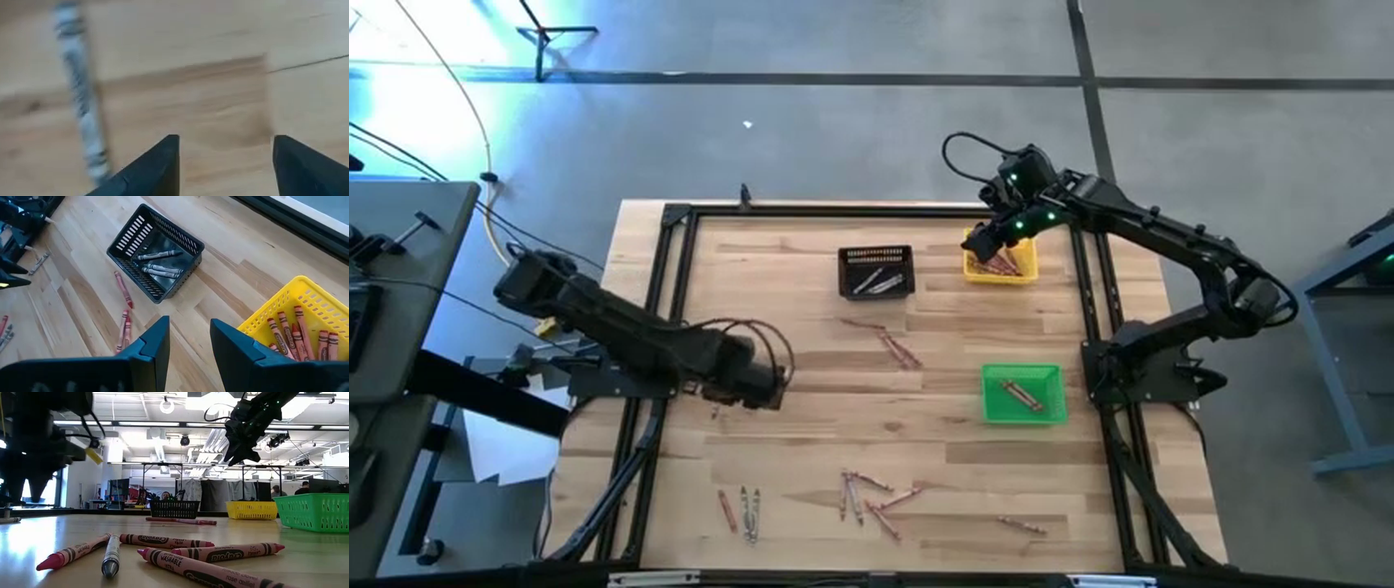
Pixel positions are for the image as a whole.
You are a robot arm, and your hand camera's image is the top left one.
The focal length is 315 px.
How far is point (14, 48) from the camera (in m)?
0.138
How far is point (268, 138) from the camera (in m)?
0.151
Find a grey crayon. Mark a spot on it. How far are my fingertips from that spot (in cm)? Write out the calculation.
Where the fingertips would meet: at (231, 152), depth ≈ 11.0 cm
Grey crayon: at (79, 94), depth ≈ 14.5 cm
Ahead = object depth - fingertip depth = 14.5 - 11.0 = 3.5 cm
Right of the fingertips ≈ -6.7 cm
Down from the fingertips ≈ -2.0 cm
Total distance = √(ahead² + right² + down²) = √(3.5² + (-6.7)² + (-2.0)²) = 7.8 cm
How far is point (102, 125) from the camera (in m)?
0.150
